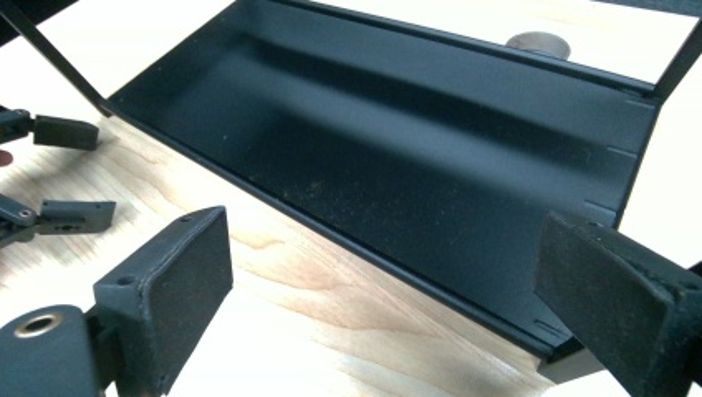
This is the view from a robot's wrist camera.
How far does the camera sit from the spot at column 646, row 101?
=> approximately 8.5 inches
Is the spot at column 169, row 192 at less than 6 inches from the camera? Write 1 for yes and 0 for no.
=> 0
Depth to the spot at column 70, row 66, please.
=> approximately 10.3 inches
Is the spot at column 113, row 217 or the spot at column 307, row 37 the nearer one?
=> the spot at column 113, row 217
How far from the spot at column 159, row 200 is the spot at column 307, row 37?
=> approximately 7.0 inches
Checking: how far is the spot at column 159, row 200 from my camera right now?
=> approximately 9.5 inches
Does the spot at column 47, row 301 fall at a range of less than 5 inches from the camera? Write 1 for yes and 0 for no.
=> 0
